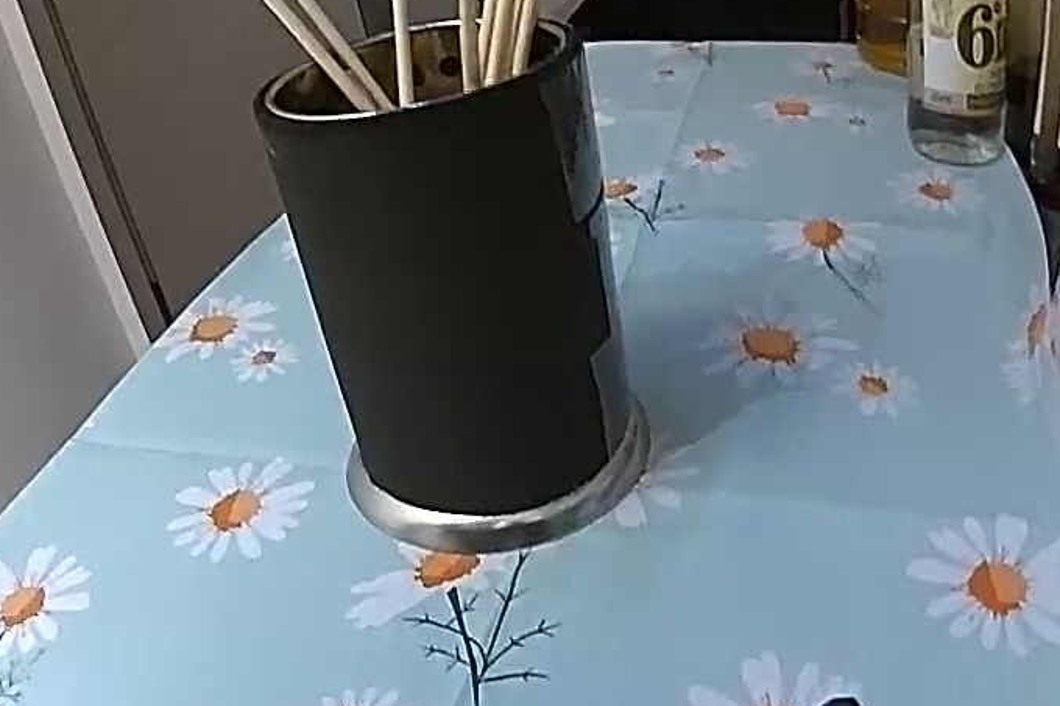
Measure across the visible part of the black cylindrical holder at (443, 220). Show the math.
Real span ≈ 17.9 cm
Opposite edges: (414, 63), (533, 541)
Apparent span = √((533 − 414)² + (541 − 63)²) = 493 px
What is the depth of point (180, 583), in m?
0.363
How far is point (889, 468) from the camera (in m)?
0.322
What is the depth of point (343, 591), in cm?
34.1
